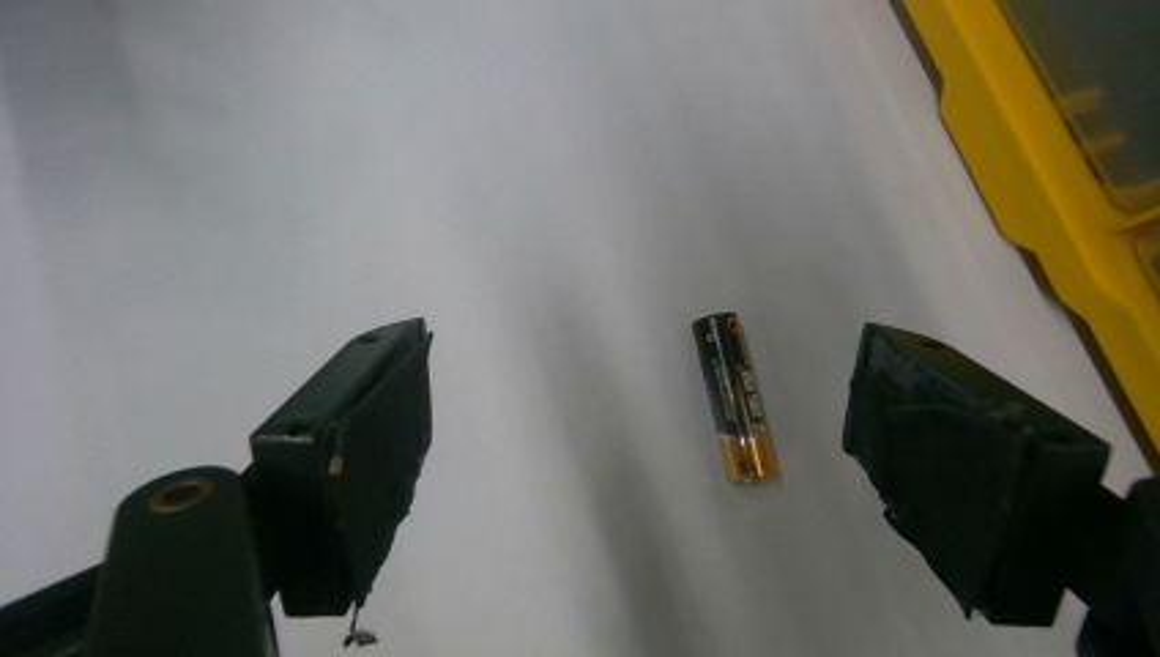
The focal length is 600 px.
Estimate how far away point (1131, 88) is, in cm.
15.6
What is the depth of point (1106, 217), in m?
0.17
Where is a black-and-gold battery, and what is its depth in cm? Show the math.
Position in the image: (723, 349)
Edges: (716, 317), (754, 480)
Apparent span = √((754 − 716)² + (480 − 317)²) = 167 px
Real span ≈ 4.8 cm
Distance from the camera = focal length × real span ÷ apparent span = 600 × 4.8 ÷ 167 = 17.2 cm
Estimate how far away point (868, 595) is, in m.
0.17
